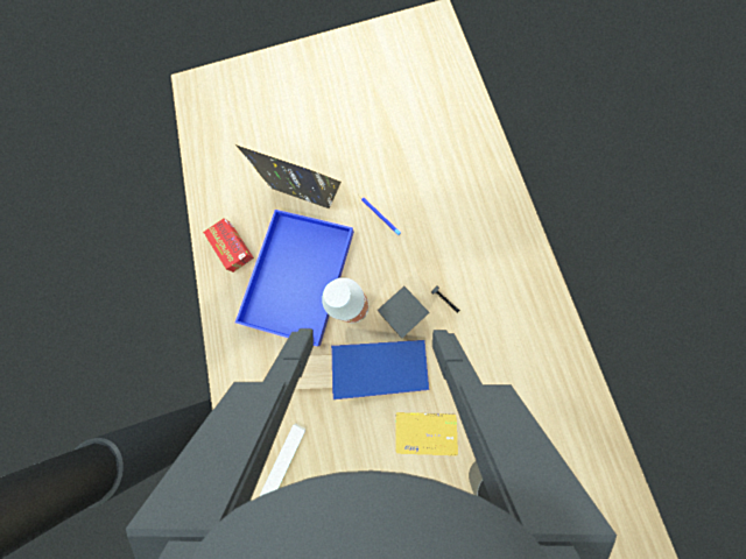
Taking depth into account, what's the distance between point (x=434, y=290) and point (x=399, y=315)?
7.6 centimetres
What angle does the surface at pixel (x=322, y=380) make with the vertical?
90°
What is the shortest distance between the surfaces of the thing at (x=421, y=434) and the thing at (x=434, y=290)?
14.2 centimetres
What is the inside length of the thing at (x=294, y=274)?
18.4 centimetres
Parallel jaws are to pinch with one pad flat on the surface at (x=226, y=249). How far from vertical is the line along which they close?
0°
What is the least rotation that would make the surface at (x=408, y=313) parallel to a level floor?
0°
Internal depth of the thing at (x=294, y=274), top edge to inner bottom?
1.6 centimetres
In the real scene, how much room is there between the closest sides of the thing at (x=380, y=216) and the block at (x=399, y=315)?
9.1 centimetres
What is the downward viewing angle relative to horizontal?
78°
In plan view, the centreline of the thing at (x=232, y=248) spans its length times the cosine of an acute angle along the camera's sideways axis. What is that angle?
54°
